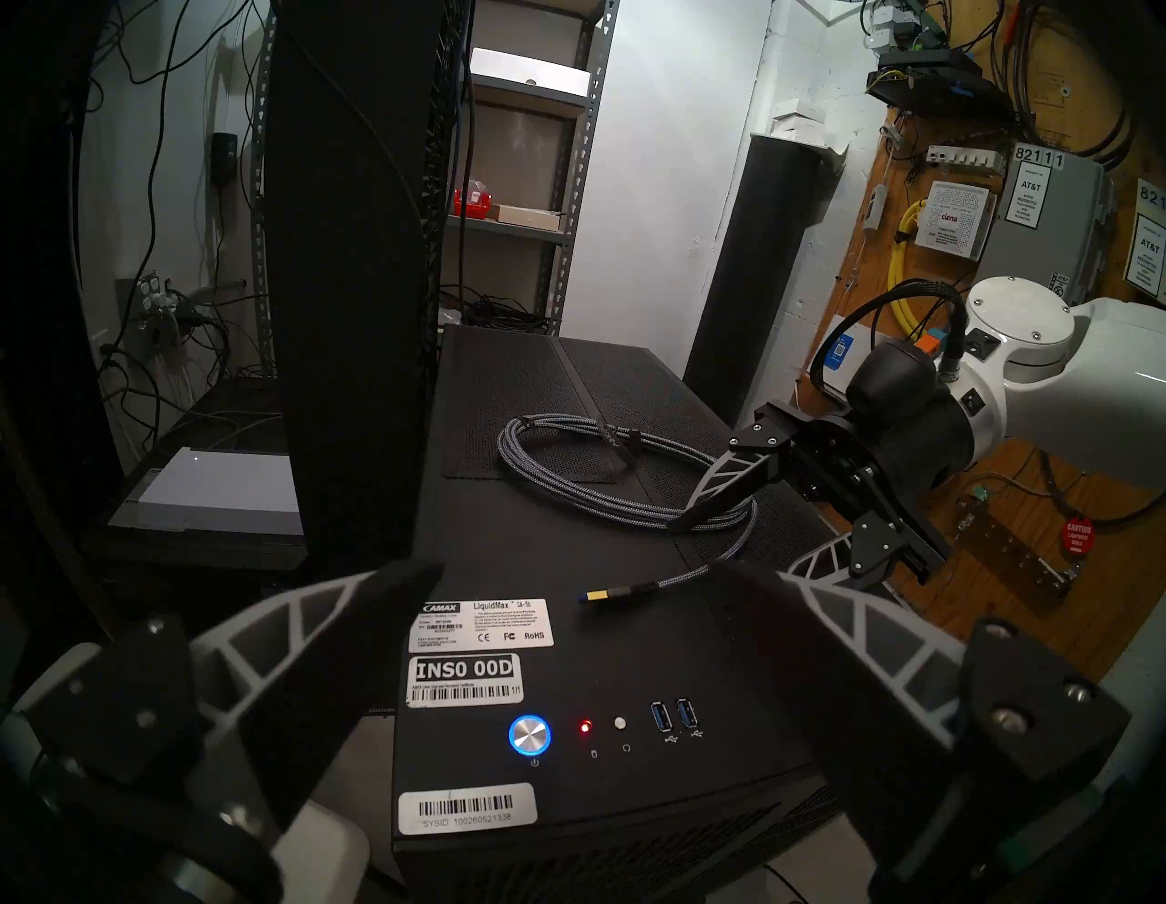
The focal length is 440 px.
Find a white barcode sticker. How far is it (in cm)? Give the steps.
Pixel: (483, 679)
Edge pixels: (406, 682), (521, 678)
Apparent size = sqrt((521 - 406)**2 + (682 - 678)**2) = 115 px
True size ~ 5.2 cm
Depth = focal length * true size / apparent size = 440 * 5.2 / 115 = 19.9 cm
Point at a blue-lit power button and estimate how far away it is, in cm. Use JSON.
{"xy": [528, 729], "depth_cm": 17.9}
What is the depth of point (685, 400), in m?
0.557
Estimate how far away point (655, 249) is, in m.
1.690
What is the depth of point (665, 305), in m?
1.816
